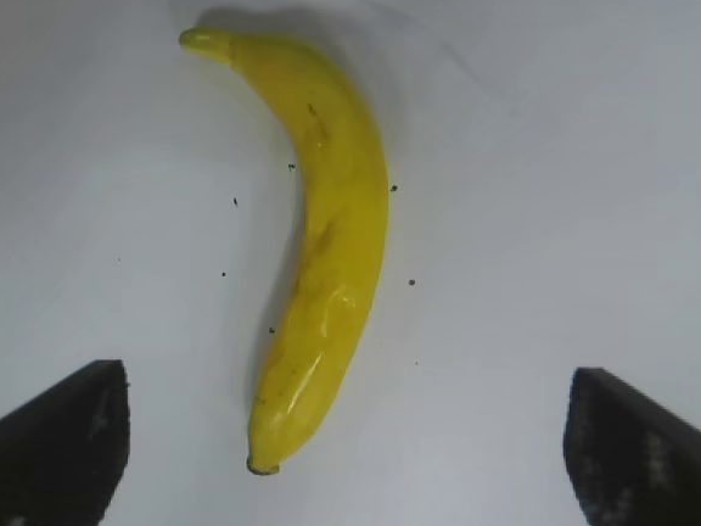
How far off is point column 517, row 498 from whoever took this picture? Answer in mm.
284 millimeters
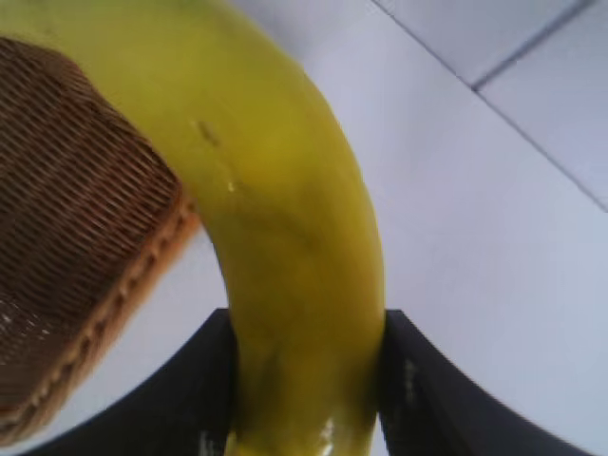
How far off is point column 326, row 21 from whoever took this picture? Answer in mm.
327 millimeters
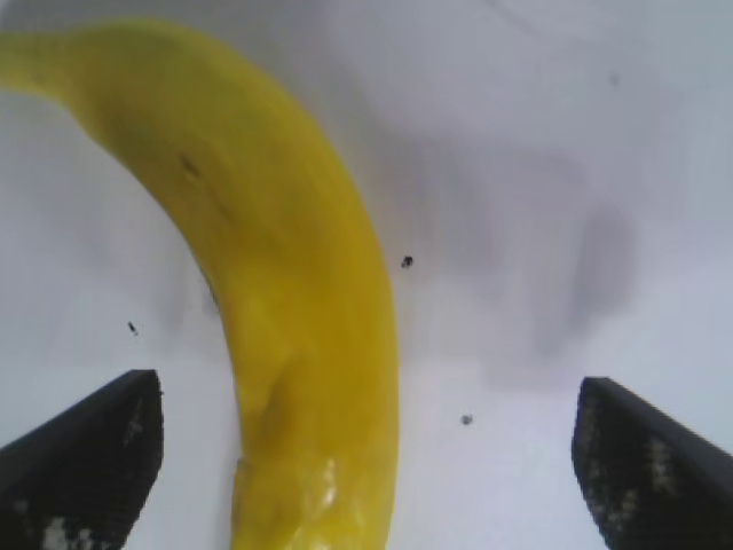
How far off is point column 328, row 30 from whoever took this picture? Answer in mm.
137 millimeters
